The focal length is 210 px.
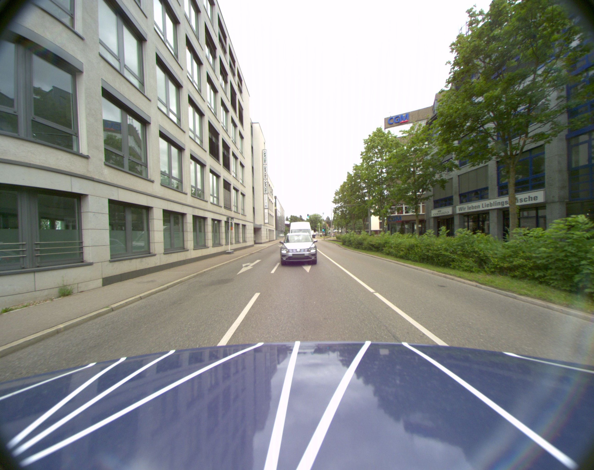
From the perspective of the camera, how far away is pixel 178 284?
7.29 metres

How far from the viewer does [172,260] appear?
10.0 m

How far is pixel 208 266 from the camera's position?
37.0ft

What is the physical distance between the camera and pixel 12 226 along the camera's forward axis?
4852 millimetres

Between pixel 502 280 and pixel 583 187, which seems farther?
pixel 583 187

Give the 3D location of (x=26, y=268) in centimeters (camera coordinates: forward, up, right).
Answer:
(501, -75, -654)

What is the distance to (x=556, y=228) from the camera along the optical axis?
467 centimetres

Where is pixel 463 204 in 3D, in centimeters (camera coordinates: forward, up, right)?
(1960, 305, 1551)

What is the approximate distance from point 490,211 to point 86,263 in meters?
24.1

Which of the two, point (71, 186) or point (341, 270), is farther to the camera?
point (341, 270)

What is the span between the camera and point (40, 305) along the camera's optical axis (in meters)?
5.08

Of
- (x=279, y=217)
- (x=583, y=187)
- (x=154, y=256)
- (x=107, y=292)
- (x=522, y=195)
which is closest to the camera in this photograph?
(x=107, y=292)

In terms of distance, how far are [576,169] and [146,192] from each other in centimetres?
2257

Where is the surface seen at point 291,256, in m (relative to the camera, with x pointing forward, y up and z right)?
(9.77, -0.88, -0.30)

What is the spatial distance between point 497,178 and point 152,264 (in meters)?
23.3

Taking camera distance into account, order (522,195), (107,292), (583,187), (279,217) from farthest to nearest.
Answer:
(279,217) → (522,195) → (583,187) → (107,292)

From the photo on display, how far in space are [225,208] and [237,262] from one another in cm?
651

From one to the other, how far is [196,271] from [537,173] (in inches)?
992

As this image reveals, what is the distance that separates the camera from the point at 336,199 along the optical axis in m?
49.6

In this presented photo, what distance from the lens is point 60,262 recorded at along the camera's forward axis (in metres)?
5.64

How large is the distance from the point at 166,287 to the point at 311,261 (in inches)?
233

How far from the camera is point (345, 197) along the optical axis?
44.9m

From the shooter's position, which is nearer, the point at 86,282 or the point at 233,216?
the point at 86,282
